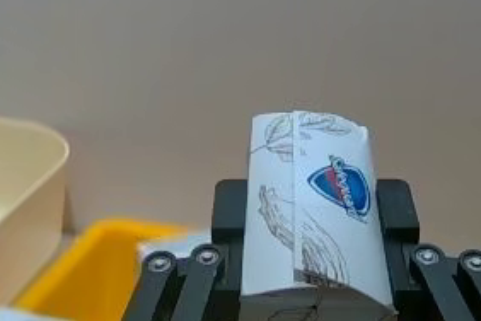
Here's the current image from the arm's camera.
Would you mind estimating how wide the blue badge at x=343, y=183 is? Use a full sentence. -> From the image, the width of the blue badge at x=343, y=183 is estimated at 1.4 centimeters.
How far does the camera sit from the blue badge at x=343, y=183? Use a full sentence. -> The depth of the blue badge at x=343, y=183 is 16.3 centimeters.
